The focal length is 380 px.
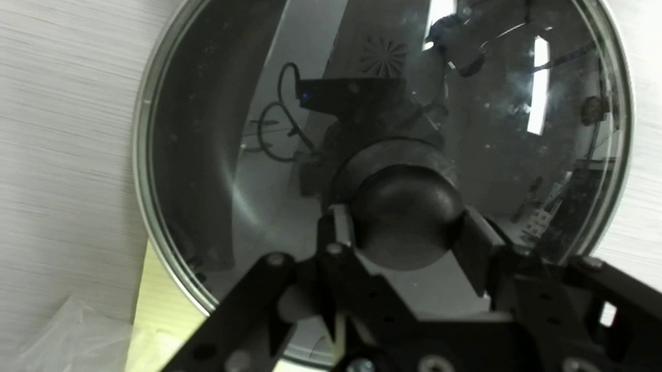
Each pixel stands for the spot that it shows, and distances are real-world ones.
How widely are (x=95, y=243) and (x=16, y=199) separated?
7.1 centimetres

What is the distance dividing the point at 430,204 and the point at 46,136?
12.35 inches

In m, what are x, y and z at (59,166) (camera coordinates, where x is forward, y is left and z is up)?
(0.314, 0.226, 0.018)

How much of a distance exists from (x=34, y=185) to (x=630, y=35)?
0.496m

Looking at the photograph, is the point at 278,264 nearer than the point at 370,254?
Yes

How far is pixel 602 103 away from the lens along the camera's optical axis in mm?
192

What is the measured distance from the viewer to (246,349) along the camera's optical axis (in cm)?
8.5

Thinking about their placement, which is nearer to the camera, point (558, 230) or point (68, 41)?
point (558, 230)

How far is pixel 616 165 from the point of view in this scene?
198 millimetres

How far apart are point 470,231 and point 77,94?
1.006 feet

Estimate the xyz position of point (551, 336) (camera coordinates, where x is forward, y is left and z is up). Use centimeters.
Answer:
(8.2, -4.7, -3.2)

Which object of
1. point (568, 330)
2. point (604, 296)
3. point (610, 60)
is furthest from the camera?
point (610, 60)

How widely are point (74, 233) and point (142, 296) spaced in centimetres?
8.2

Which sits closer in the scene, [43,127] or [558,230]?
[558,230]

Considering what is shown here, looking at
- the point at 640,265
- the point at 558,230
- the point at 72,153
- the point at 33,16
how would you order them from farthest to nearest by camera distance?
1. the point at 640,265
2. the point at 72,153
3. the point at 33,16
4. the point at 558,230

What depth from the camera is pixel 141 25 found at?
28.2 cm

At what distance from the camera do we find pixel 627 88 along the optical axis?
0.615ft

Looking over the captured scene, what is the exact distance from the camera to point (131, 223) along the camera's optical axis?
13.06 inches

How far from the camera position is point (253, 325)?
91 mm

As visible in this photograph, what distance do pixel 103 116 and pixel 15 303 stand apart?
0.675 ft

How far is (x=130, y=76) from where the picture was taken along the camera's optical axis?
0.963ft

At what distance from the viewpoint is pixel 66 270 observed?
34.5cm

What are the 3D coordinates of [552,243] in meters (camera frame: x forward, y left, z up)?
(0.208, -0.120, -0.031)
